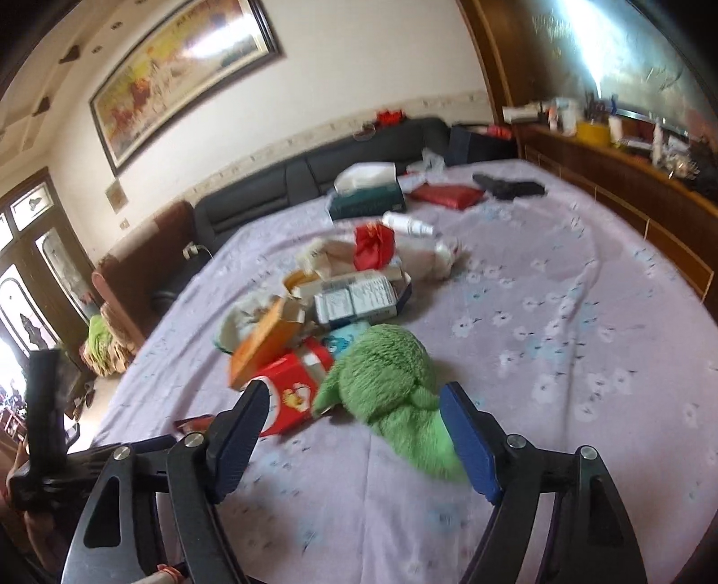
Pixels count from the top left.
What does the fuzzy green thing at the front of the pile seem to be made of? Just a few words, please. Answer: Soft plush fabric
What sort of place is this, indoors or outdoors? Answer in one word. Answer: Indoors
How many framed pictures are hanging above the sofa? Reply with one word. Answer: One
The red pouch seen at (448, 195) vs the green cloth seen at (387, 372), which is nearer the lens? Answer: The green cloth.
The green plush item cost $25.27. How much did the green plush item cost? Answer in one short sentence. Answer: The green plush item cost $25.27.
For my depth test, please say which of the spot at pixel (401, 459) and the dark green tissue box seen at (368, 198) is the farther object. Answer: The dark green tissue box seen at (368, 198).
